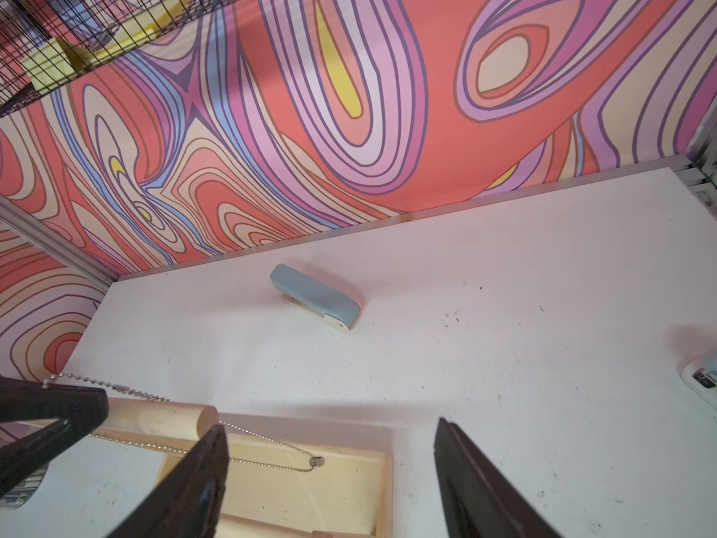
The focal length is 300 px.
Question: Tell me whether the spot at pixel column 325, row 479 is closer to the camera than the spot at pixel column 612, row 165. Write 1 for yes and 0 for no.
Answer: 1

Question: Is it the case that the spot at pixel column 660, row 495 is closer to the camera than the spot at pixel column 519, row 146? Write 1 for yes and 0 for no.
Answer: 1

Question: What's the range from the camera to the spot at pixel column 589, row 31? No need to be exact.
Answer: Roughly 372 millimetres from the viewpoint.

Question: Report the depth difference of the spot at pixel column 272, row 434 with respect to the spot at pixel column 68, row 406. No need to be exact.
Answer: 259 millimetres farther.

